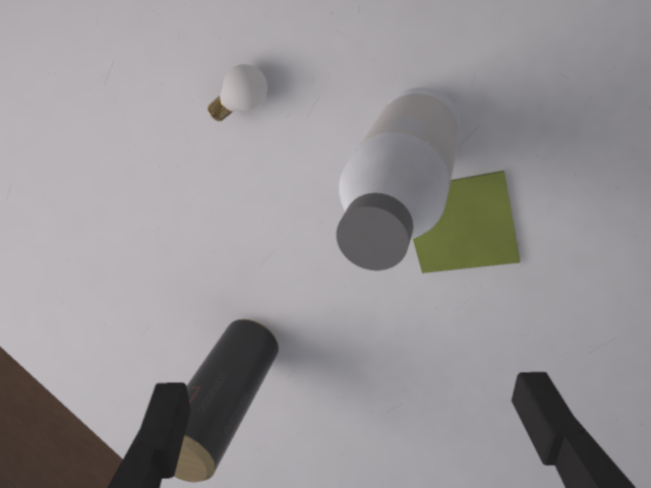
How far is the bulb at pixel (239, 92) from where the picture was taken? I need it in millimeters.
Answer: 312 mm or so.
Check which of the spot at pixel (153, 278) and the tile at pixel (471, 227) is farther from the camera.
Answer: The spot at pixel (153, 278) lies farther out.
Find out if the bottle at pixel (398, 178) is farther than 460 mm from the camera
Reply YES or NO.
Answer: NO
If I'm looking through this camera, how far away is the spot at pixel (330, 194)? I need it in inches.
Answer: I'd say 14.3 in.
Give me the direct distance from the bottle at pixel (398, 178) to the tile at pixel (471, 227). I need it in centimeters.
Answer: About 14.5 cm apart.
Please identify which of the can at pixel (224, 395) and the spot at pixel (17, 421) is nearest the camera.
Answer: The can at pixel (224, 395), I think.
